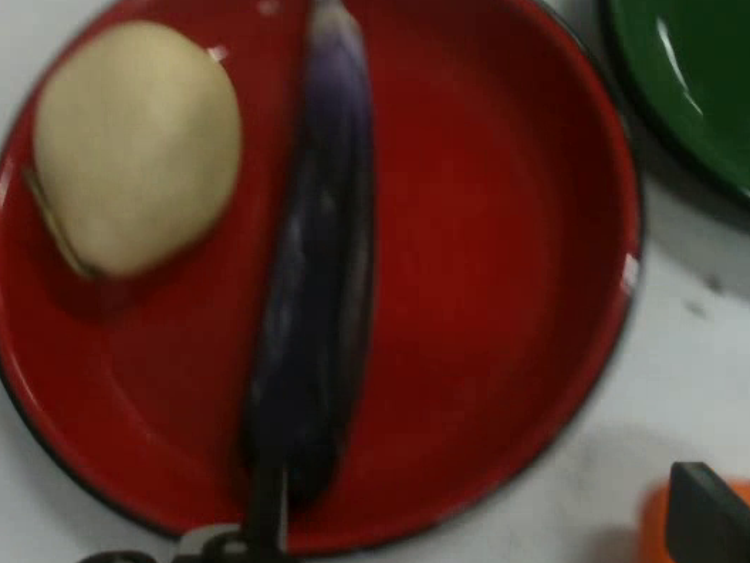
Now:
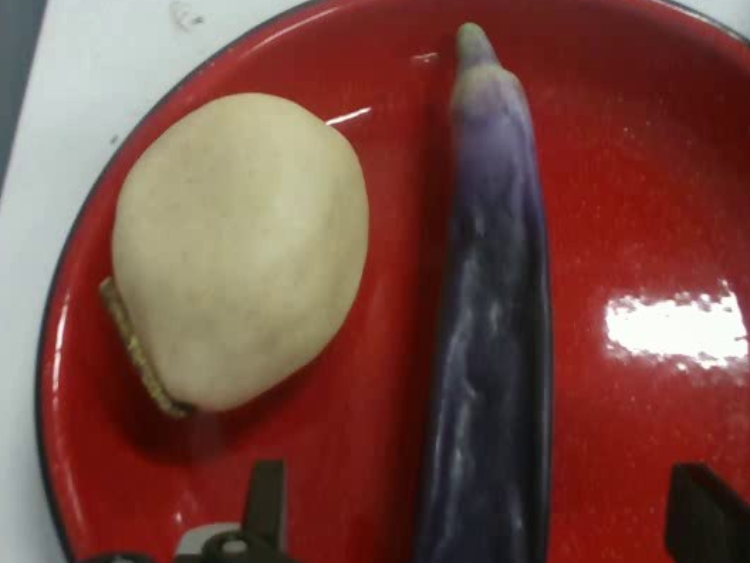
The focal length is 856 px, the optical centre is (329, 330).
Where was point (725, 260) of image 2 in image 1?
[515, 170]
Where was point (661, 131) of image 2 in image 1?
[474, 67]
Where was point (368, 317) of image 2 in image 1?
[244, 210]
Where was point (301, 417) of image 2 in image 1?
[188, 286]
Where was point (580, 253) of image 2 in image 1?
[408, 163]
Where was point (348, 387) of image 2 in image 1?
[225, 263]
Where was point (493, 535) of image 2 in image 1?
[310, 359]
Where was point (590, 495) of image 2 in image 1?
[399, 344]
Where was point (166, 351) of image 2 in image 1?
[73, 223]
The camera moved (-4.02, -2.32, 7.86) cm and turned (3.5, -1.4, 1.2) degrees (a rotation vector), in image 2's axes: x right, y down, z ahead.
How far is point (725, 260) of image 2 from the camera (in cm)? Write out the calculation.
In image 1: (515, 170)
Lens distortion: small
With the camera's turn undone = (515, 170) rotated by (-3.5, 1.4, -1.2) degrees = (532, 219)
Disparity in x = 532 - 725 = -193 px
Pixels from centre = 532 - 329 = 203 px
Depth = (focal length * move right - pixels from centre * move ahead) / disparity = (856 * (-4.02) - 203 * 7.86) / (-193) = (-3441.12 - 1595.58) / (-193) = -5036.7 / (-193) = 26.1 cm
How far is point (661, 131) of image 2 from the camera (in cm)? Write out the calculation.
In image 1: (474, 67)
Lens distortion: small
With the camera's turn undone = (474, 67) rotated by (-3.5, 1.4, -1.2) degrees = (488, 119)
Disparity in x = 488 - 661 = -173 px
Pixels from centre = 488 - 329 = 159 px
Depth = (focal length * move right - pixels from centre * move ahead) / disparity = (856 * (-4.02) - 159 * 7.86) / (-173) = (-3441.12 - 1249.74) / (-173) = -4690.86 / (-173) = 27.1 cm
